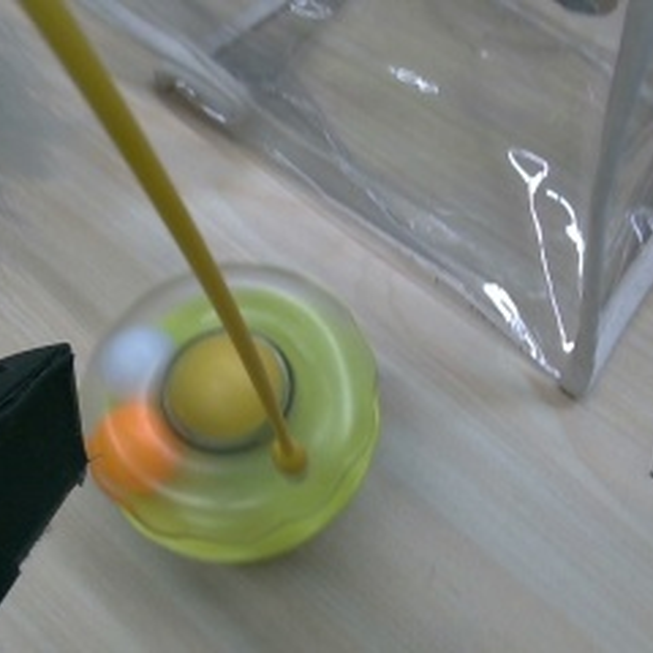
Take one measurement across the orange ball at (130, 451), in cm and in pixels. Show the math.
Physical size ≈ 2.4 cm
Edge pixels: (107, 416), (154, 486)
Size in pixels = √((154 − 107)² + (486 − 416)²) = 84 px
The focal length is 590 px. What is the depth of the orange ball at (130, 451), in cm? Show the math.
Distance from the camera = focal length × physical size ÷ size in pixels = 590 × 2.4 ÷ 84 = 16.9 cm
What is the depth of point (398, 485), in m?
0.21
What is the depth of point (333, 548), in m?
0.20
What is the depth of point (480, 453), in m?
0.22
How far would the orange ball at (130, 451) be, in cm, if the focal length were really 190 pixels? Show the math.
Distance from the camera = focal length × physical size ÷ size in pixels = 190 × 2.4 ÷ 84 = 5.4 cm
